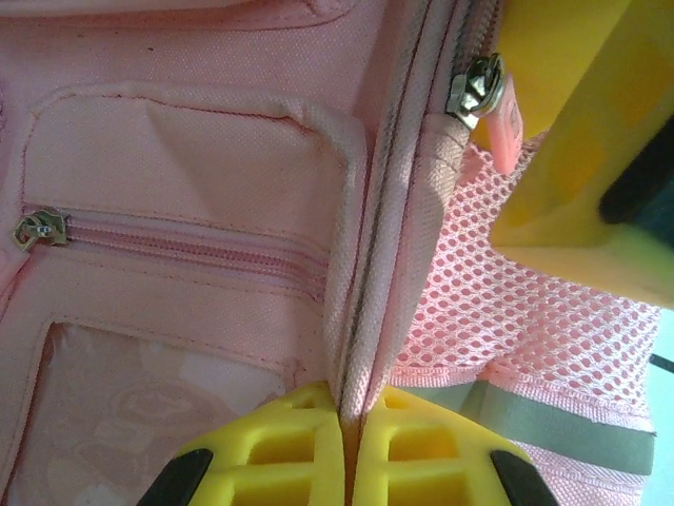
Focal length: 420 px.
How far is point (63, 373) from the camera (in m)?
0.121
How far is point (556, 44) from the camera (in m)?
0.092
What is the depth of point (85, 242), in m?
0.120
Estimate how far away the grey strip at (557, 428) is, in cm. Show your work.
Actual size ≈ 6.5 cm
Edge pixels: (428, 389), (652, 458)
Apparent size = sqrt((652 - 428)^2 + (458 - 389)^2) = 234 px
Distance = focal length * actual size / apparent size = 420 * 6.5 / 234 = 11.7 cm
